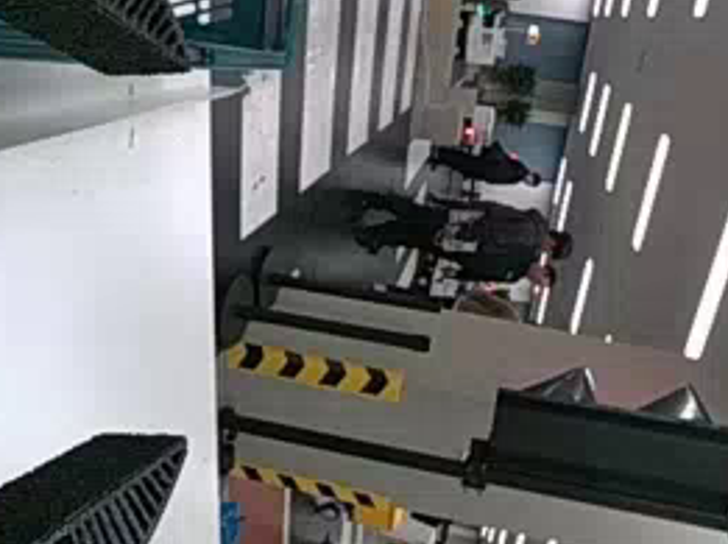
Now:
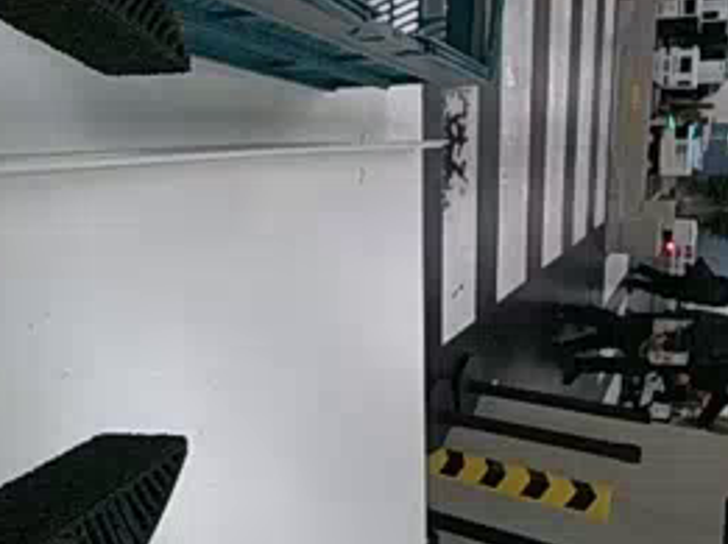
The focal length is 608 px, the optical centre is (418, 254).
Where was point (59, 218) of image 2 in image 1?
out of view
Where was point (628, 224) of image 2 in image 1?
[433, 111]
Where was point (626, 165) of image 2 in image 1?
[434, 52]
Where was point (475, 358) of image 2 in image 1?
[275, 250]
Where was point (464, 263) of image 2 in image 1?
[265, 154]
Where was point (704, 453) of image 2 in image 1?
[483, 337]
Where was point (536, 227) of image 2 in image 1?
[342, 114]
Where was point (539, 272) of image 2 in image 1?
[344, 160]
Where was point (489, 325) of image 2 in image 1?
[291, 215]
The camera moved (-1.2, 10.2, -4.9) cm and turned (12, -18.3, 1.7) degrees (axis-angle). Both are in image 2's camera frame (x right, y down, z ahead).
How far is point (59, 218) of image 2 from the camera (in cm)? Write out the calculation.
In image 1: out of view, so can't triangulate
Estimated depth ≈ 34.0 cm
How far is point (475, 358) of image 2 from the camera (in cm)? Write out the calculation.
In image 1: (275, 250)
Lens distortion: small
With the camera's turn undone = (275, 250) rotated by (-12, 18.3, -1.7) degrees = (474, 380)
Parallax in y = 380 - 358 = 22 px
Pixels from centre = 380 - 254 = 126 px
Depth = (focal length × move down - pixels from centre × move ahead) / parallax = (608 × 10.2 - 126 × (-4.9)) / 22 = (6201.6 - (-617.4)) / 22 = 6819 / 22 = 310.0 cm
